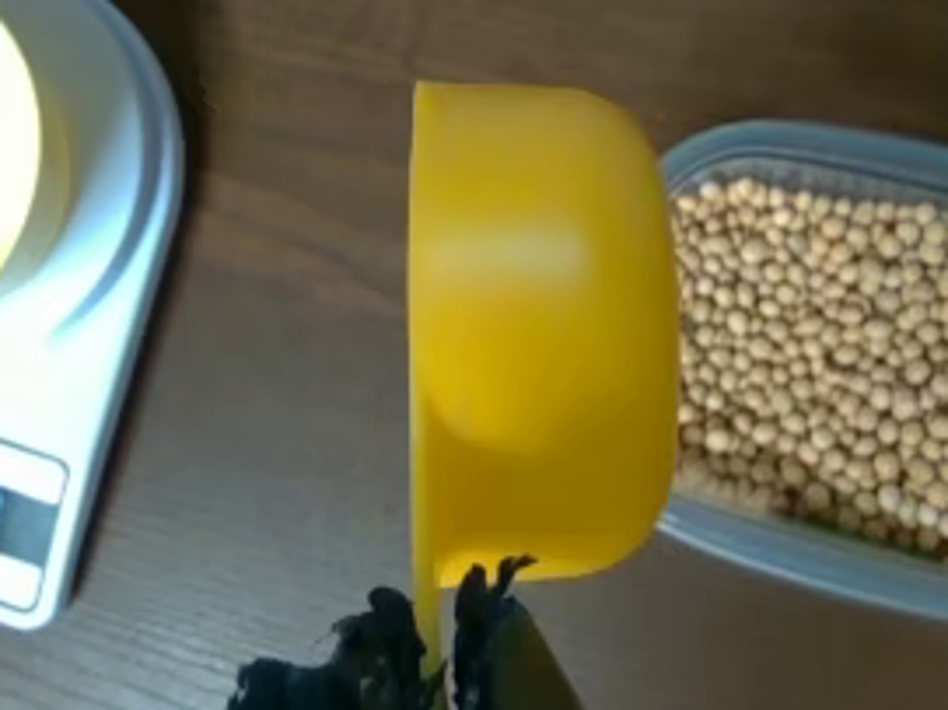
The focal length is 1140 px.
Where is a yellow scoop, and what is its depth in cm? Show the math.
Location: (543, 306)
Opposite edges: (411, 356), (676, 356)
Size in the image = 676 − 411 = 265 px
Real size ≈ 2.4 cm
Depth = focal length × real size / size in the image = 1140 × 2.4 / 265 = 10.3 cm
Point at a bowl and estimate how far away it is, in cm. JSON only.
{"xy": [802, 155], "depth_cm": 31.0}
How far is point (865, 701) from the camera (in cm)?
35.9
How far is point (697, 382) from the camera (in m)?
0.331
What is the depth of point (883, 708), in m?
0.358
